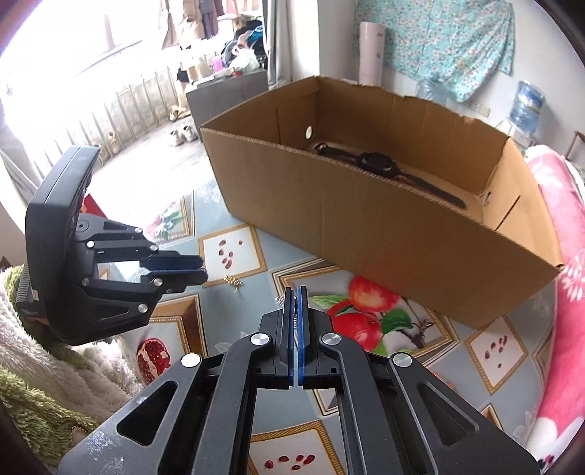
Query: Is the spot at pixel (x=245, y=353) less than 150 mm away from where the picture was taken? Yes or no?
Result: yes
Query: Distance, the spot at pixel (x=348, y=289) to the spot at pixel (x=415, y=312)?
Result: 84 mm
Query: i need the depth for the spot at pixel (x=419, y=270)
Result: 188 mm
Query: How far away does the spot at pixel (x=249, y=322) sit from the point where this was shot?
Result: 232 mm
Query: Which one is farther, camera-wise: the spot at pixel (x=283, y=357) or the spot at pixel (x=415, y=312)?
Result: the spot at pixel (x=415, y=312)
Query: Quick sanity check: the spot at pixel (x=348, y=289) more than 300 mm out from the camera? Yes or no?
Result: no
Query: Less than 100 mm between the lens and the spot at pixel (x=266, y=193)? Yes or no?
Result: no
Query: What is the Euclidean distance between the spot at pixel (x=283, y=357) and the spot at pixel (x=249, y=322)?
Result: 172 mm
